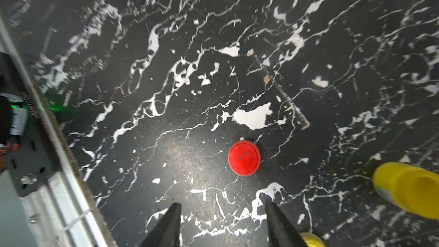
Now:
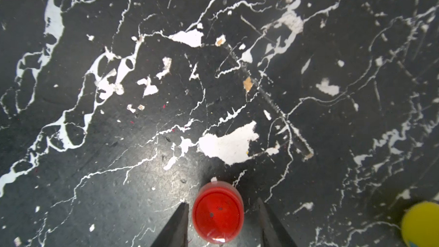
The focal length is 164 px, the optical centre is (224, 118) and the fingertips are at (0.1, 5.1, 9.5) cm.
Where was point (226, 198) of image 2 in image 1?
[249, 150]
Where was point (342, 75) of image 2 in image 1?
[330, 74]
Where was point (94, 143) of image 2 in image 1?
[170, 113]
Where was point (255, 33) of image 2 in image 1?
[272, 48]
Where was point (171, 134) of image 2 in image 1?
[216, 109]
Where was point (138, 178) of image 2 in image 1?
[195, 135]
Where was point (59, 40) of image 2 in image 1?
[155, 53]
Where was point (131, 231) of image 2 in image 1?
[188, 169]
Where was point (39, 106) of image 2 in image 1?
[141, 90]
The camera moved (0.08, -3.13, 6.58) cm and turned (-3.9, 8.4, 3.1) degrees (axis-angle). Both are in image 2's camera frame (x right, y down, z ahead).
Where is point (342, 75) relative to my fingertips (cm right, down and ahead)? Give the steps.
Same point in image 1: (330, 74)
Lens distortion: small
With the camera's turn undone = (330, 74) rotated by (3.9, -8.4, -3.1) degrees = (298, 61)
Shift in x = 298 - 342 = -44 px
Pixels from centre = 298 - 224 = 74 px
Depth = (focal length × move right - pixels from centre × move ahead) / shift = (164 × 0.08 - 74 × 6.58) / (-44) = (13.12 - 486.92) / (-44) = -473.8 / (-44) = 10.8 cm
Right of the camera ≈ 7.8 cm
Down from the camera ≈ -2.6 cm
From the fingertips = (right, down, depth) - fingertips = (7.8, -2.6, 10.8) - (0.1, 5.1, 9.5) = (7.7, -7.7, 1.3) cm
Between the fingers? no
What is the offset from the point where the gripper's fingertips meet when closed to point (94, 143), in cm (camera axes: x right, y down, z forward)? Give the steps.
Same point in image 1: (170, 113)
Lens distortion: small
With the camera's turn undone = (170, 113) rotated by (3.9, -8.4, -3.1) degrees = (141, 105)
Shift in x = 141 - 94 = 47 px
Pixels from centre = 141 - 224 = -83 px
Depth = (focal length × move right - pixels from centre × move ahead) / shift = (164 × 0.08 - (-83) × 6.58) / 47 = (13.12 - (-546.14)) / 47 = 559.26 / 47 = 11.9 cm
Right of the camera = (x - centre x) × depth / focal length = (94 - 224) × 11.9 / 164 = -9.4 cm
Down from the camera = (y - centre y) × depth / focal length = (143 - 118) × 11.9 / 164 = 1.8 cm
From the fingertips = (right, down, depth) - fingertips = (-9.4, 1.8, 11.9) - (0.1, 5.1, 9.5) = (-9.5, -3.3, 2.4) cm
Between the fingers? no
